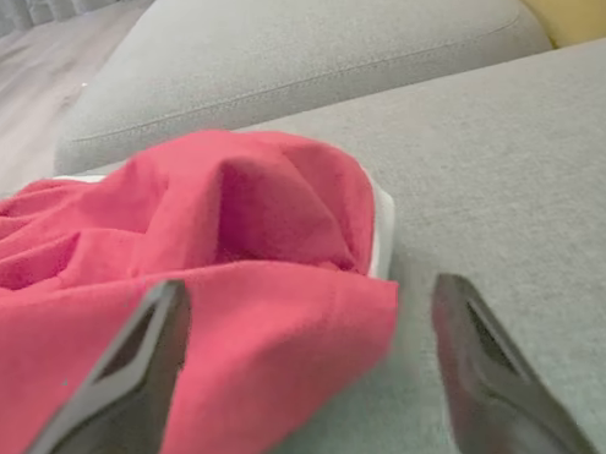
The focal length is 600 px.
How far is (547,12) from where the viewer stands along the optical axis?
0.652m

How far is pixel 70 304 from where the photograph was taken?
0.583 ft

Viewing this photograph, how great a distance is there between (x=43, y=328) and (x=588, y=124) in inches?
10.54

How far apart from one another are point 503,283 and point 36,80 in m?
2.550

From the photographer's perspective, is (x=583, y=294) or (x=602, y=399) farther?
(x=583, y=294)

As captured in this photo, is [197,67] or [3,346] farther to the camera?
[197,67]

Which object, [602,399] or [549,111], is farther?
[549,111]

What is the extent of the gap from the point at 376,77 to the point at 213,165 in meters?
0.450

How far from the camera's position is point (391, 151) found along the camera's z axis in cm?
32.9

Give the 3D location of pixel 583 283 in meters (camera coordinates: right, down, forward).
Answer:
(0.099, 0.020, 0.213)

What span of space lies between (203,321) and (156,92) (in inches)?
20.98

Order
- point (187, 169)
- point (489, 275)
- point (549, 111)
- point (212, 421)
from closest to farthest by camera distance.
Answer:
point (212, 421)
point (187, 169)
point (489, 275)
point (549, 111)

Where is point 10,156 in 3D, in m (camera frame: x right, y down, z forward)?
(-0.836, -0.203, 1.730)

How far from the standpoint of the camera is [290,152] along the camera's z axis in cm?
21.2

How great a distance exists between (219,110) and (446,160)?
367 mm

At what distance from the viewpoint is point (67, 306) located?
17.8 centimetres

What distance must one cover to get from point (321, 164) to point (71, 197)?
0.121 m

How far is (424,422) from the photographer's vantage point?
183mm

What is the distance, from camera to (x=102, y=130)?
65.0 centimetres

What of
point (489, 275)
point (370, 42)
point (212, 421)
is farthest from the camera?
point (370, 42)

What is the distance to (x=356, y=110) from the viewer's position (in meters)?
0.402

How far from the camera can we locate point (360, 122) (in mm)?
377

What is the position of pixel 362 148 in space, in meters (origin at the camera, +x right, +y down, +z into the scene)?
(0.034, -0.044, 0.341)
